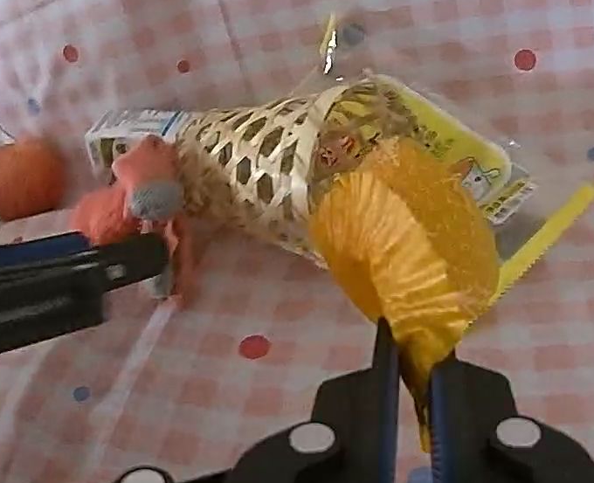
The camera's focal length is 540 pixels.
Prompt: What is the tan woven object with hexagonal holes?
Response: It is a woven basket.

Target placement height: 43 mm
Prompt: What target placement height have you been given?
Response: The target placement height is 43 mm.

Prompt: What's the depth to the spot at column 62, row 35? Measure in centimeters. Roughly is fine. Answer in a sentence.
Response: The range from the camera to the spot at column 62, row 35 is 37 centimetres.

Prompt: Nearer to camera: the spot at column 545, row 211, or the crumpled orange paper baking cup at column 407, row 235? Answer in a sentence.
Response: Between the crumpled orange paper baking cup at column 407, row 235 and the spot at column 545, row 211, the nearer to the camera turns out to be the crumpled orange paper baking cup at column 407, row 235.

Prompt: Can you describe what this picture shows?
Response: Your gripper is holding a crinkled golden-yellow object in front of a woven basket, with a pink and grey knitted item, another gripper arm and some packaging on a pink checked cloth with dots.

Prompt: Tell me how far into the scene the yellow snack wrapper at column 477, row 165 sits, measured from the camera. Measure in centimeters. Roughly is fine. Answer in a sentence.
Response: The yellow snack wrapper at column 477, row 165 has a depth from the camera of 28 centimetres.

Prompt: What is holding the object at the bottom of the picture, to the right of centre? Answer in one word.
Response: Gripper

